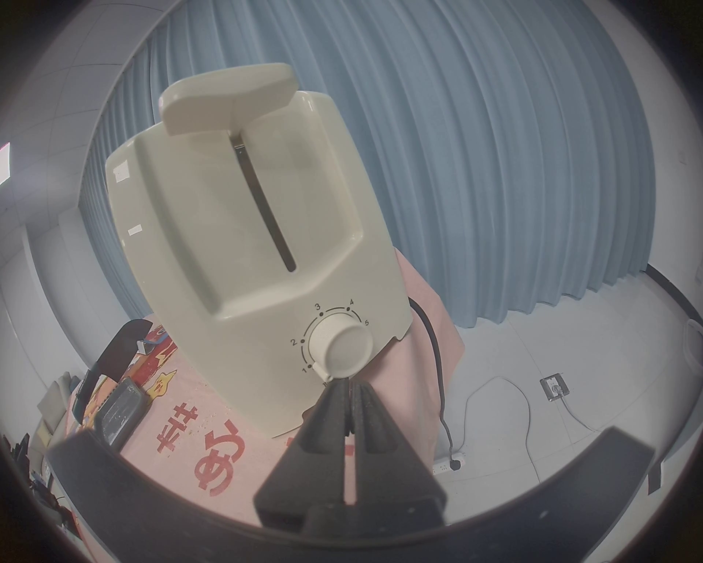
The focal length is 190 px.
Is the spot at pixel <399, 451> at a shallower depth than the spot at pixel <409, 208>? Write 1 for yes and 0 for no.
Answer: 1
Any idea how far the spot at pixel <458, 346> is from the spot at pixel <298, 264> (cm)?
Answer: Looks like 35.2 centimeters.
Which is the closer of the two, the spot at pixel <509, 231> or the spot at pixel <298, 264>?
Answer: The spot at pixel <298, 264>, it seems.
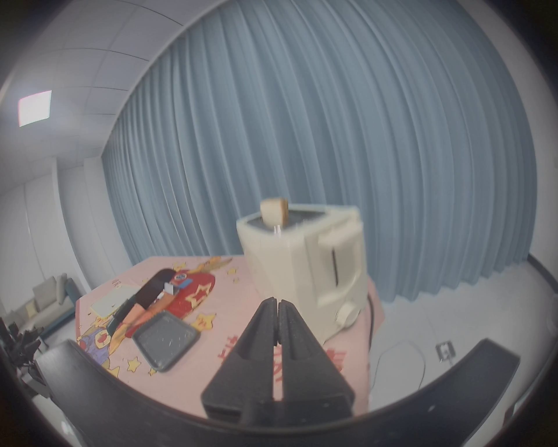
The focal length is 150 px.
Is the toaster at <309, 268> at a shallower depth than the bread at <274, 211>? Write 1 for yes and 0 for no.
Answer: 1
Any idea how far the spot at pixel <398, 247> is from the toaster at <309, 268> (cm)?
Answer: Looks like 98.3 centimeters.
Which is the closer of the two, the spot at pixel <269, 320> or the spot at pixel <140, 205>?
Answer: The spot at pixel <269, 320>, it seems.
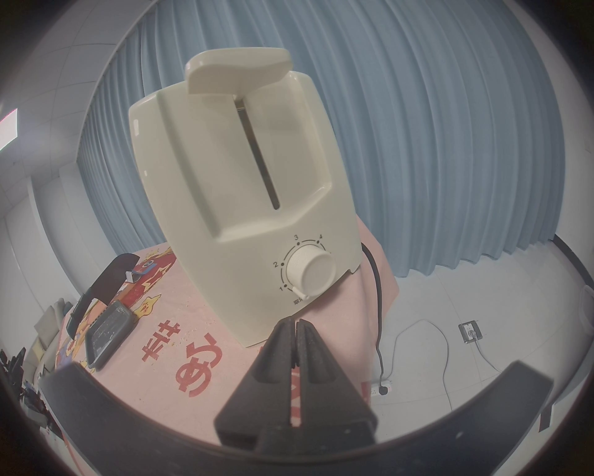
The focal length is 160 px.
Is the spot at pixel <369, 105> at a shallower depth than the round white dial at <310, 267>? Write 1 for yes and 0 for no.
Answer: 0
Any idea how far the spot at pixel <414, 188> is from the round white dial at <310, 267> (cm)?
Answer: Looks like 89.7 centimeters.
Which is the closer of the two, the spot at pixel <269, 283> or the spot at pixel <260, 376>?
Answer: The spot at pixel <260, 376>, it seems.
